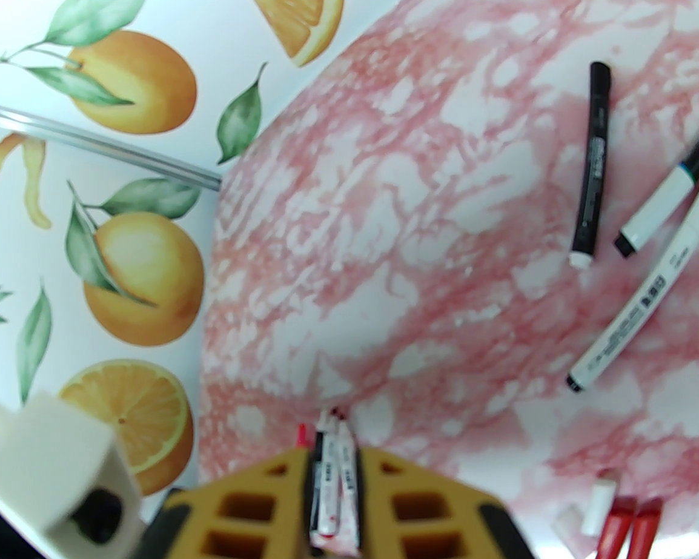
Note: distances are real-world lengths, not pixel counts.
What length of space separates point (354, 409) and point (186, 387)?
0.511 m

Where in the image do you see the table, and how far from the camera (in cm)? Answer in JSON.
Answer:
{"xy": [397, 219], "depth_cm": 35.5}

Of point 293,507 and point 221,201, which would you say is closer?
point 293,507

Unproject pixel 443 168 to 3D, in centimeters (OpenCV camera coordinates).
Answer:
(7.9, -9.2, 32.3)

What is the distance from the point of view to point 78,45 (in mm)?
458

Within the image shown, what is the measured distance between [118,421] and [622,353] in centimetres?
76.0

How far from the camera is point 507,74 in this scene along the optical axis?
28.1 cm

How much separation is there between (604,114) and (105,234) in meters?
0.816

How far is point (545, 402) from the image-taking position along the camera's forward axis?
214 millimetres

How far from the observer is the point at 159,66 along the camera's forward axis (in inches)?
21.51

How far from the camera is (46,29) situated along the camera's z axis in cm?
40.2

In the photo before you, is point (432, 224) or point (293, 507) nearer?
point (293, 507)

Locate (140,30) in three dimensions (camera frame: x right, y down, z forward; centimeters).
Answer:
(-32.0, -38.4, 46.6)

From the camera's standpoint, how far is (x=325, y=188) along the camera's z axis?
0.463 metres

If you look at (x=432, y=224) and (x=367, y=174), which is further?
(x=367, y=174)

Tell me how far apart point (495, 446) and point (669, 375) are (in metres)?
0.122

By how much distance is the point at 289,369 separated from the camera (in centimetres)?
44.3

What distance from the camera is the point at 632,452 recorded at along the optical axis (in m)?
0.160
